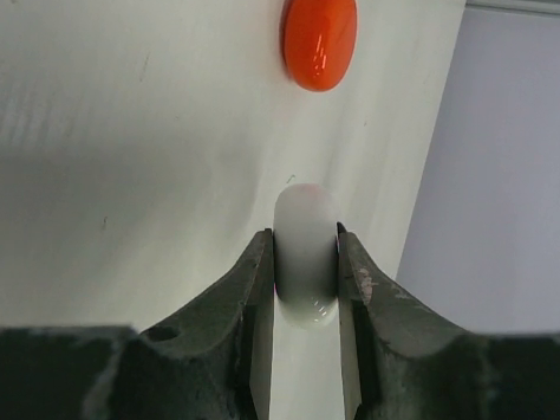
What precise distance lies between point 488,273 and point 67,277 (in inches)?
27.79

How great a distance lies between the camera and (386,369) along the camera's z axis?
66 millimetres

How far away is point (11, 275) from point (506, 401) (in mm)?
105

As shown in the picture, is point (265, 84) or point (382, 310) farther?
point (265, 84)

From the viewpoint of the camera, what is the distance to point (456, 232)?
0.730 meters

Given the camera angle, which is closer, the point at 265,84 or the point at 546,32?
the point at 265,84

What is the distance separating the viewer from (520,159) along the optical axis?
69.3cm

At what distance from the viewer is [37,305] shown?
0.378ft

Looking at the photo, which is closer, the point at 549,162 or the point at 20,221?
the point at 20,221

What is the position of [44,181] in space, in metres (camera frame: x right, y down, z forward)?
(-0.053, -0.007, 0.107)

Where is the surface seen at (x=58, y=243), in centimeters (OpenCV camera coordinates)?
(-5.3, 0.8, 11.6)

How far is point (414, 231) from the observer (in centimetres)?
75.8

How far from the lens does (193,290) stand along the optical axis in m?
0.178

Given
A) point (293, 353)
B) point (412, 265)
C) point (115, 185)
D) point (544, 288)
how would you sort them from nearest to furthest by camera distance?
point (115, 185) < point (293, 353) < point (544, 288) < point (412, 265)

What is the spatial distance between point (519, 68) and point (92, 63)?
75.1cm

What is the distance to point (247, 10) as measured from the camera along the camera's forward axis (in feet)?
0.524

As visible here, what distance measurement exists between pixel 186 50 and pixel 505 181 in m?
0.683

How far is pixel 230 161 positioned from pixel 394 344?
0.122 metres

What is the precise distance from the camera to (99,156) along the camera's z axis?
0.392ft

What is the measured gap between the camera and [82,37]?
0.105 m

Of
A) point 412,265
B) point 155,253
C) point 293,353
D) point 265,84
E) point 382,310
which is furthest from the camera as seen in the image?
point 412,265

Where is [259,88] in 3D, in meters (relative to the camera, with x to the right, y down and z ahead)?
(-0.008, -0.049, 0.182)
